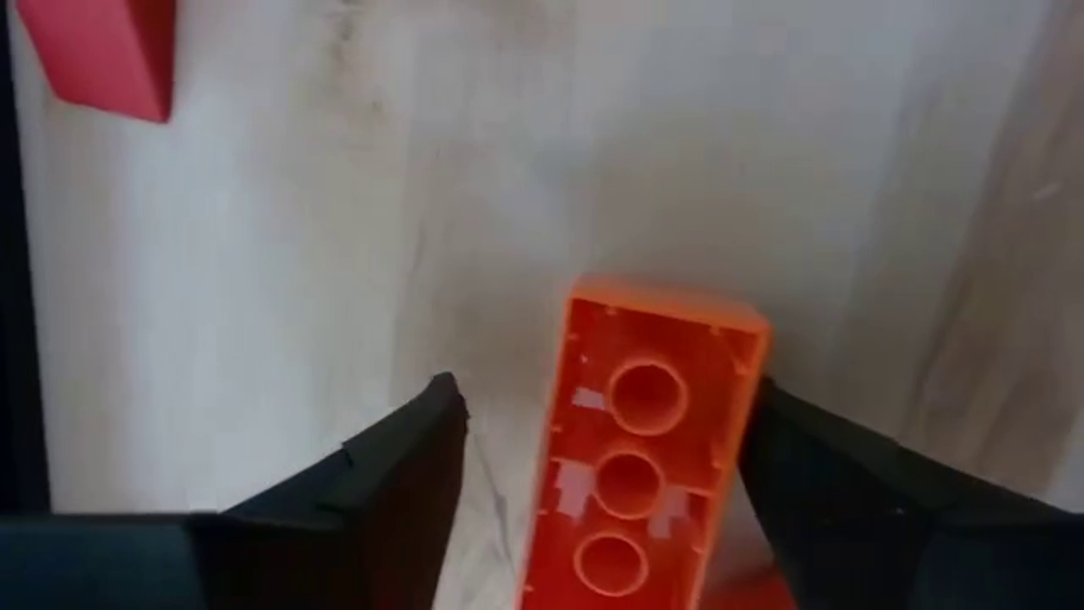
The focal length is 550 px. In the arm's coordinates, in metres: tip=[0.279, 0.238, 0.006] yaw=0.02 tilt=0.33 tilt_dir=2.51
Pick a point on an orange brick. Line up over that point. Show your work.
Orange brick: at (644, 443)
Spot straight below the gripper: (597, 405)
Error right in the picture ≈ 0.011 m
Error up in the picture ≈ 0.003 m
Picture right, in the arm's axes = (cos(yaw), sin(yaw)) = (cos(0.02), sin(0.02)) = (1.000, 0.020)
Picture up, in the arm's axes = (-sin(yaw), cos(yaw)) = (-0.020, 1.000)
Move = error right · picture right + error up · picture up = 0.011 · (1.000, 0.020) + 0.003 · (-0.020, 1.000) = (0.011, 0.003) m
Target = tip + move = (0.279, 0.238) + (0.011, 0.003) = (0.290, 0.241) m
Length of the move = √(0.011² + 0.003²) = 0.011 m
Lined up already (within 0.02 m)? 0.011 < 0.02, so yes
